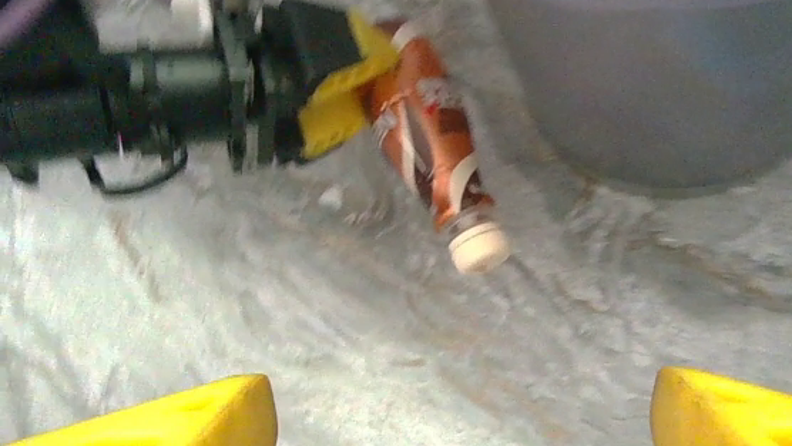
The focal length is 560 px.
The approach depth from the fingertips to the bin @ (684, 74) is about 17cm.
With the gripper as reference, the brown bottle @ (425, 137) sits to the left.
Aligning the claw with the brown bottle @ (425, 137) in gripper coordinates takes 2cm left and 4cm down.
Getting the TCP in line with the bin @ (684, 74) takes 10cm right and 1cm up.
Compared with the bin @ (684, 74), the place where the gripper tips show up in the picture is lower.
